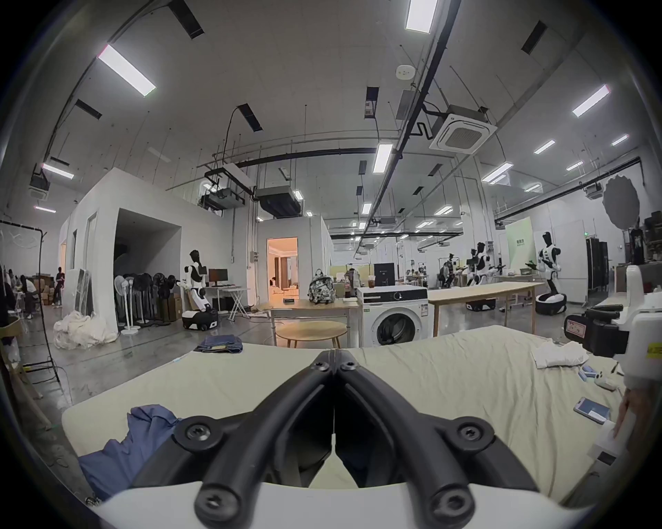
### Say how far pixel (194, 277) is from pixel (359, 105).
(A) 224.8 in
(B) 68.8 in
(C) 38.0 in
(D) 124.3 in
A

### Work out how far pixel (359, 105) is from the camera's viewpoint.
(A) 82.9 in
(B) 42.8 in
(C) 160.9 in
C

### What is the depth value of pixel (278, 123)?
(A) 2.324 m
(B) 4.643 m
B

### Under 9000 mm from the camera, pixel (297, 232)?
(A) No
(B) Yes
B

